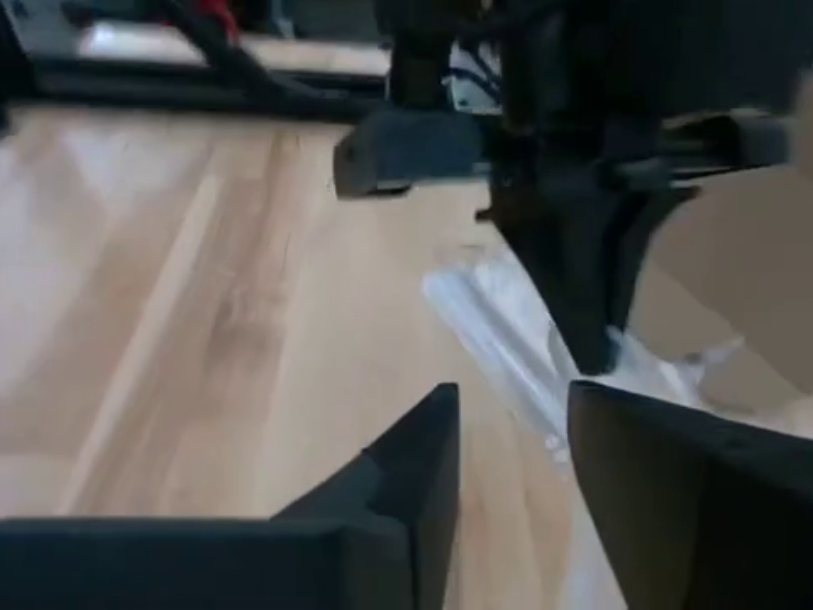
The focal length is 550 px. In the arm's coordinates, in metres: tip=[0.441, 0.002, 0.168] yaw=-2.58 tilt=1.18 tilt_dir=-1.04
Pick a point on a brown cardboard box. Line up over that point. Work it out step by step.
Brown cardboard box: pixel (788, 268)
Going straight down, the gripper lands: below the image
Gap right in the image ≈ 0.195 m
Gap up in the image ≈ 0.192 m
Image right, in the arm's axes = (cos(yaw), sin(yaw)) = (cos(-2.58), sin(-2.58)) = (-0.846, -0.533)
Image up, in the arm's axes = (-sin(yaw), cos(yaw)) = (0.533, -0.846)
Move = gap right * image right + gap up * image up = 0.195 * (-0.846, -0.533) + 0.192 * (0.533, -0.846) = (-0.063, -0.266) m
New position = tip + move = (0.441, 0.002) + (-0.063, -0.266) = (0.378, -0.264) m
Length of the move = sqrt((-0.063)^2 + (-0.266)^2) = 0.273 m
Lined up already (within 0.02 m)? 0.273 >= 0.02, so no
